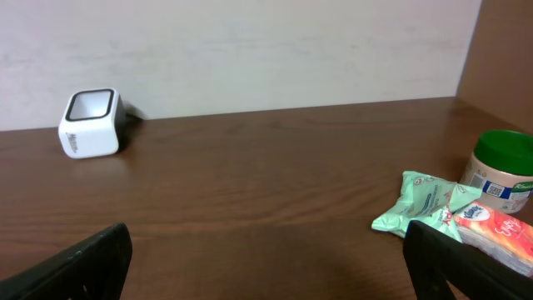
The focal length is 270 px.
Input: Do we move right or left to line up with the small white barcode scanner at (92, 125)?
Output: left
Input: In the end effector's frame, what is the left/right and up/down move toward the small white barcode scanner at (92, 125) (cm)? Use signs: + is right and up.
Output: -28.1, -7.4
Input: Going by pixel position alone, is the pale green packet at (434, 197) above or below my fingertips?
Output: above
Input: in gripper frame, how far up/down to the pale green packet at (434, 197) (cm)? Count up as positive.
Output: -10.8
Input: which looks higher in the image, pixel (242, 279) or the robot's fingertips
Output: the robot's fingertips
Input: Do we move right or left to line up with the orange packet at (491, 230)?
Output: right
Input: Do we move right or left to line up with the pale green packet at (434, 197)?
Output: right
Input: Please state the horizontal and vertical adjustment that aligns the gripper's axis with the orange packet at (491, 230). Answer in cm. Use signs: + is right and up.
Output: 23.4, -12.0
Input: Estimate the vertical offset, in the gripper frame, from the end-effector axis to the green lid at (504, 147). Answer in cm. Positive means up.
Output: -5.4
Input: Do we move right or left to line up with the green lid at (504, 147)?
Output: right
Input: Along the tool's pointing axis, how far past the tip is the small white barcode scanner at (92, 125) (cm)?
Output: 33.7
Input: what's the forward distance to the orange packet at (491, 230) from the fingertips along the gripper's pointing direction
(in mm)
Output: 146
